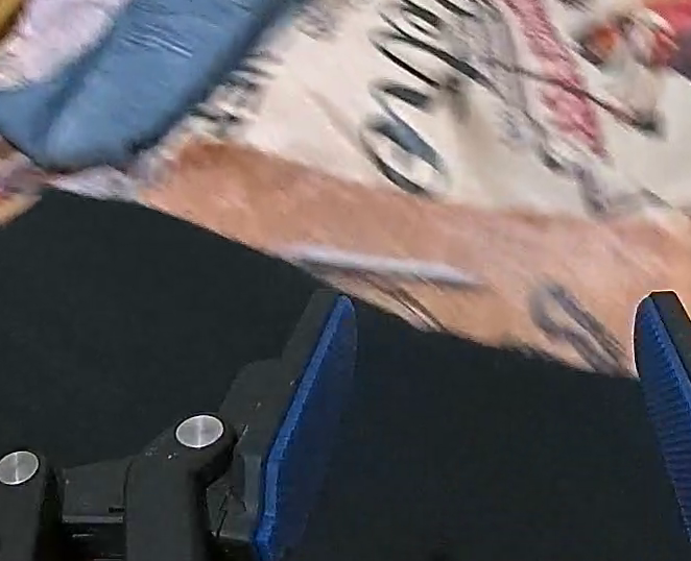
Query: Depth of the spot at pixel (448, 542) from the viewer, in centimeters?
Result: Somewhere near 24.9 centimeters.
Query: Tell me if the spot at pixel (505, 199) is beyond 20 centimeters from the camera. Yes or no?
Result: Yes
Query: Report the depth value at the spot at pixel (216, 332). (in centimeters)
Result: It's 31.8 centimeters away.
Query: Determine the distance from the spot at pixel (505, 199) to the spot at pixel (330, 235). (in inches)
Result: I'd say 4.4 inches.
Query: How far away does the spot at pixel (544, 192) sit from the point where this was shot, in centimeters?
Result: The depth is 38.0 centimeters.
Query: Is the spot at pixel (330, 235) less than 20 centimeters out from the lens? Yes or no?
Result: No
